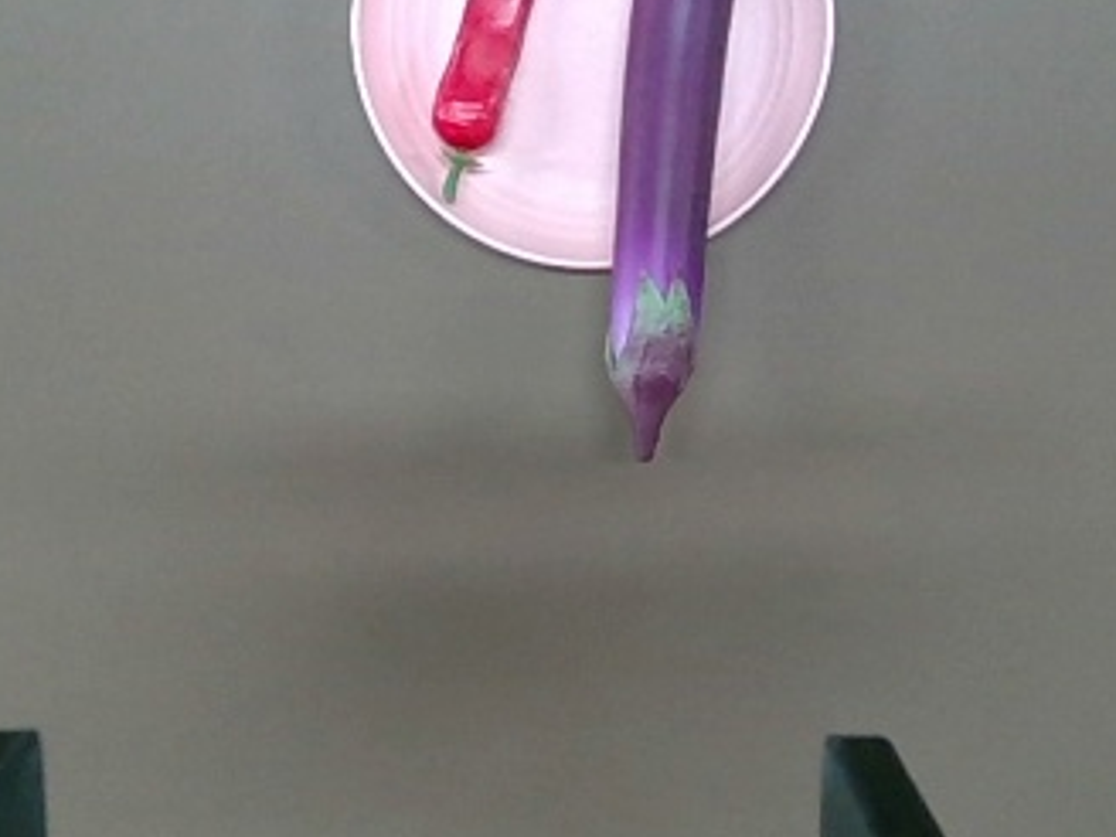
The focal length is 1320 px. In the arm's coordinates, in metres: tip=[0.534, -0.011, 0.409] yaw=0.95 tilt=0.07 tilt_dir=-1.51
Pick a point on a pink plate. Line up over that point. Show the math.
Pink plate: pixel (583, 100)
Spot straight below the gripper: (547, 285)
Gap right in the image: about 0.017 m
Gap up in the image: about 0.080 m
Image right, in the arm's axes = (cos(yaw), sin(yaw)) = (cos(0.95), sin(0.95)) = (0.582, 0.813)
Image up, in the arm's axes = (-sin(yaw), cos(yaw)) = (-0.813, 0.582)
Move = gap right * image right + gap up * image up = 0.017 * (0.582, 0.813) + 0.080 * (-0.813, 0.582) = (-0.055, 0.060) m
New position = tip + move = (0.534, -0.011) + (-0.055, 0.060) = (0.479, 0.049) m
Length of the move = sqrt((-0.055)^2 + 0.060^2) = 0.081 m
Lined up to begin with (within 0.02 m)? 0.081 >= 0.02, so no
